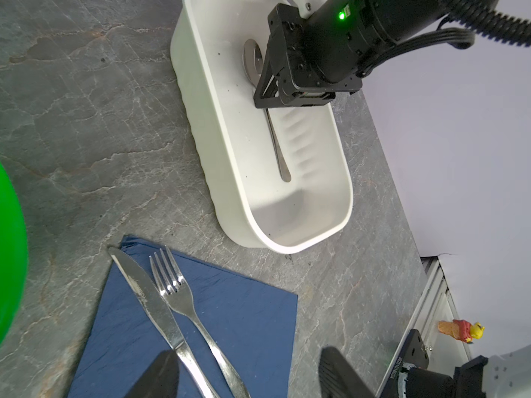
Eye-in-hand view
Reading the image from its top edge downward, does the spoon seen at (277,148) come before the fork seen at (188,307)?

yes

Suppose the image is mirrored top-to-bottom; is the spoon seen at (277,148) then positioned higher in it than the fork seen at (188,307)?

no

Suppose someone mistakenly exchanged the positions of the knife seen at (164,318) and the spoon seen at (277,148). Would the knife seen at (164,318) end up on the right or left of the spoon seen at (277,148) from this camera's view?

right

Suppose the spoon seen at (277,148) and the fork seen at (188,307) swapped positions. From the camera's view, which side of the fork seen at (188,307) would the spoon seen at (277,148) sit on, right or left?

left

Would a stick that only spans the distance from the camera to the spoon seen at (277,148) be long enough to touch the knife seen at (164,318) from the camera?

yes

